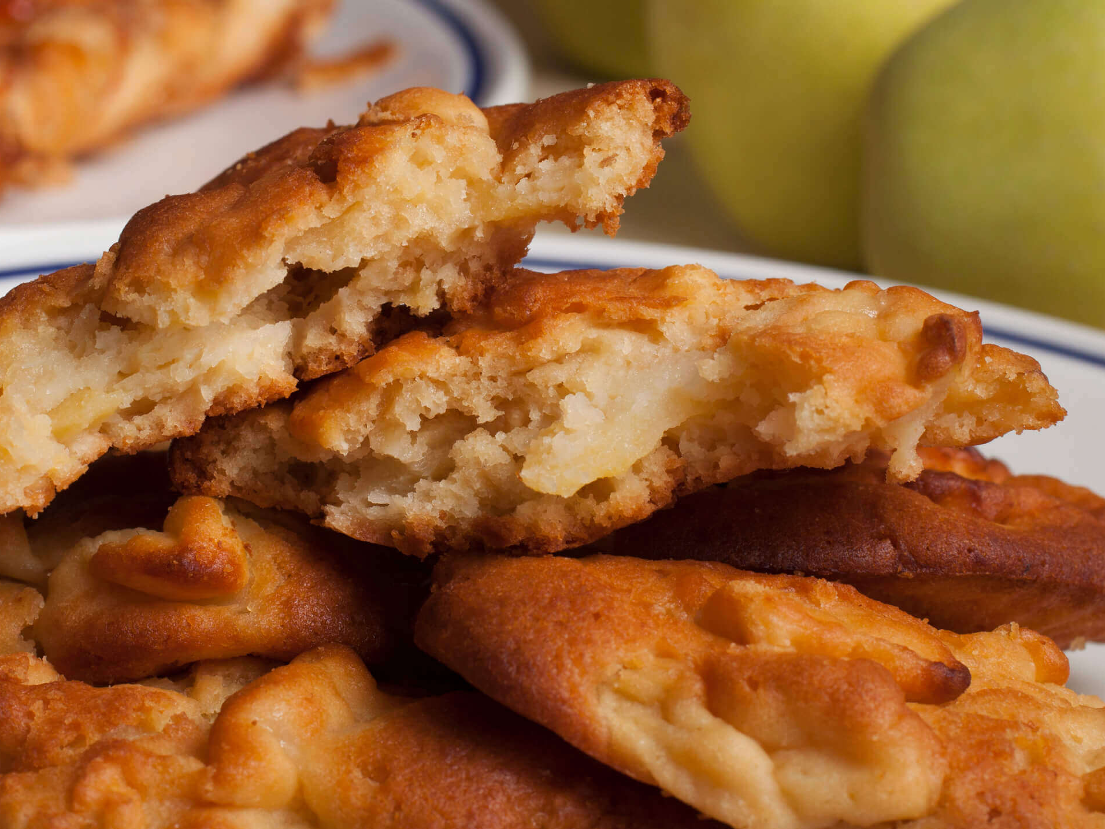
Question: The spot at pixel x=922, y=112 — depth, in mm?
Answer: It's 388 millimetres away.

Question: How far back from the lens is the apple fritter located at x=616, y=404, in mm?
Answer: I'd say 277 millimetres.

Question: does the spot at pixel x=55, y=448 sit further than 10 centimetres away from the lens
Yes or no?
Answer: Yes.

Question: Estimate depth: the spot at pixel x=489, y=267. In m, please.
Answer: About 0.287 metres.

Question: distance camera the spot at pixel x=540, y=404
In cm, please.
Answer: Roughly 27.8 centimetres.

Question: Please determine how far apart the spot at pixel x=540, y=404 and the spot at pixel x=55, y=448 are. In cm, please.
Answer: Just about 5.2 centimetres.

